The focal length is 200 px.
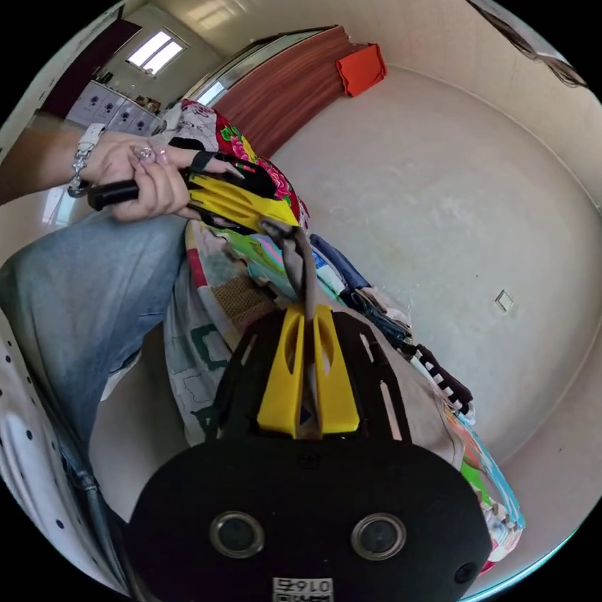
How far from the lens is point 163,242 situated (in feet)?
1.01

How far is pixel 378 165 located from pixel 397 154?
0.21 meters

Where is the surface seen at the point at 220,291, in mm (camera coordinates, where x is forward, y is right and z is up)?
(317, -135, 17)

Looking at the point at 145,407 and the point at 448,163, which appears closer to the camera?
the point at 145,407

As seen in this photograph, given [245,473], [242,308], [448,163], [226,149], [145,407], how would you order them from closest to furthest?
[245,473] → [242,308] → [145,407] → [226,149] → [448,163]

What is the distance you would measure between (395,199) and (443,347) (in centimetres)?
116.1

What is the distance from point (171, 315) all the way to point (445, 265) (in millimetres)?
1565

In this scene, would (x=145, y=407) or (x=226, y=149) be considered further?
(x=226, y=149)

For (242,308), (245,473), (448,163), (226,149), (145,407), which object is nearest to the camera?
(245,473)

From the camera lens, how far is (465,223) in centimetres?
110.7

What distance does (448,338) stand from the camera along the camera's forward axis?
1155 mm

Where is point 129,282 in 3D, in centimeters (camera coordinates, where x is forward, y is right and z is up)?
(26.3, -29.0, 3.3)

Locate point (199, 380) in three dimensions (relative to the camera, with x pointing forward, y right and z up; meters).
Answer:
(0.390, -0.227, -0.177)

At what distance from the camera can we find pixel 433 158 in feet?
3.86

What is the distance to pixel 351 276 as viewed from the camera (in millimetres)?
1094

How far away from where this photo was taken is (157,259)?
0.31 meters

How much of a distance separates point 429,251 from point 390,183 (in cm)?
62.7

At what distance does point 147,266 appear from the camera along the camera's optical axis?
0.29m

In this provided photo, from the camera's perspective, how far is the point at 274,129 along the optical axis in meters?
1.49

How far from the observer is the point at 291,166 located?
1.69 meters

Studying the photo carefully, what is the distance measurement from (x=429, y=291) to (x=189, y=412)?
4.878 feet

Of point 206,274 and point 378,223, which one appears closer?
point 206,274

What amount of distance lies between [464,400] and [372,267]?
1.05 meters
